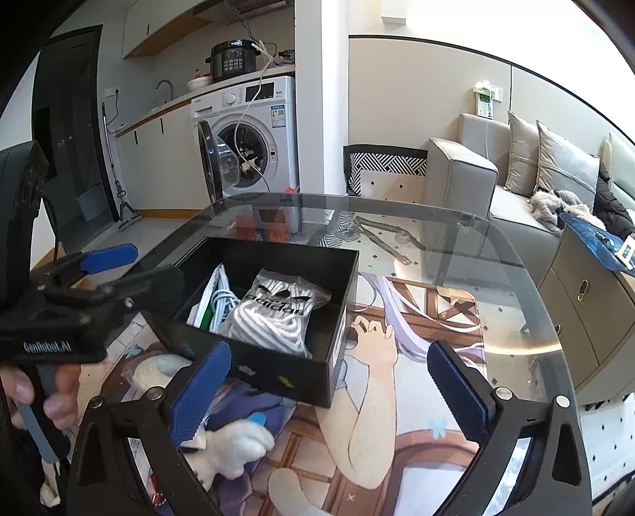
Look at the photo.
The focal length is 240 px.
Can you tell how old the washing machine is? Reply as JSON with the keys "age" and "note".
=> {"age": null, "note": "I can't tell how old the washing machine is from the photo."}
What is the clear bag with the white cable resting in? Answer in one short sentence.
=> The clear bag is in an open black box.
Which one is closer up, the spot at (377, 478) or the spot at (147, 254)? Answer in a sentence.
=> Of the spot at (377, 478) and the spot at (147, 254), nearest the camera position is the spot at (377, 478).
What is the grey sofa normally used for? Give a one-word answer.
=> Sitting
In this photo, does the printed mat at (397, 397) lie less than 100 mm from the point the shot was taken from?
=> no
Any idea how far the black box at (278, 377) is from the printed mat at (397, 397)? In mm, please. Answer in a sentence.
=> The distance from the black box at (278, 377) to the printed mat at (397, 397) is 100 mm.
